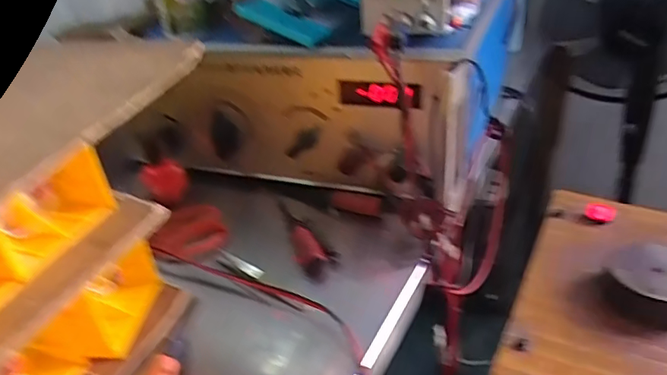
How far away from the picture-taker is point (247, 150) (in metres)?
0.562

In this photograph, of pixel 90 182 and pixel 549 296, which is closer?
pixel 90 182

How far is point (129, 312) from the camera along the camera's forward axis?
1.348ft

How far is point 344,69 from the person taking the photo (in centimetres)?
47.1

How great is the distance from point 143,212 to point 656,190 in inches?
48.37

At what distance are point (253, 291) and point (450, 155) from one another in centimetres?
20.0

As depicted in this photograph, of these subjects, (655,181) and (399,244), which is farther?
(655,181)

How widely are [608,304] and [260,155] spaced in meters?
0.400

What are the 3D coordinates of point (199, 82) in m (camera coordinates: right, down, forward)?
(-0.141, -0.111, 0.542)

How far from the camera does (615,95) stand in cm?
107.2

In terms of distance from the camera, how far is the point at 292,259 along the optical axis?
0.465 m

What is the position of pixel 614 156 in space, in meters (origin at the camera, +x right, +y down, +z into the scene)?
(0.673, -0.074, 1.228)

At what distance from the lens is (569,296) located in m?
0.552

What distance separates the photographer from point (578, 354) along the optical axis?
49.0cm

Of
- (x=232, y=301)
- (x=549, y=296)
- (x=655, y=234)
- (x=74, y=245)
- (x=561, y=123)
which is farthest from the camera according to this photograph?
(x=561, y=123)

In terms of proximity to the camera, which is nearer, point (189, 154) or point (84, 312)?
point (84, 312)

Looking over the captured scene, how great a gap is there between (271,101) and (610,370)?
1.343ft

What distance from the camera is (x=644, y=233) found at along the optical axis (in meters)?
0.621

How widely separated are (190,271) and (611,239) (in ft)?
1.593

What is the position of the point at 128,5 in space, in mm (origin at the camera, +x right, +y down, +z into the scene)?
(-352, -312, 880)

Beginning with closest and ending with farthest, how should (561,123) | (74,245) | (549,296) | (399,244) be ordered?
1. (74,245)
2. (399,244)
3. (549,296)
4. (561,123)

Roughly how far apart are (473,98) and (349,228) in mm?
167

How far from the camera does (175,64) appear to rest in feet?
1.141
